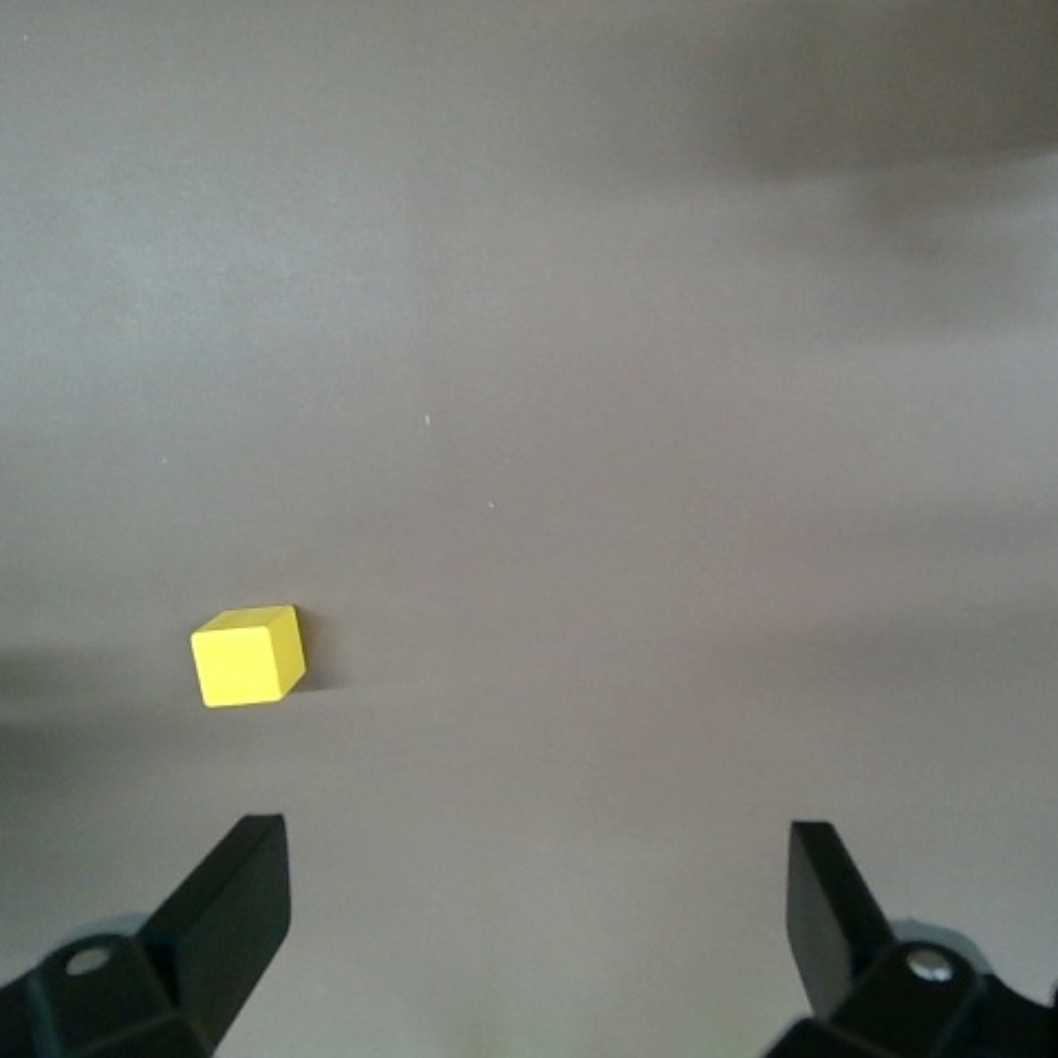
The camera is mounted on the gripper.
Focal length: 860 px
From this photo, how wide is the block? I need it in centimeters. Tell me briefly.
About 6.4 cm across.

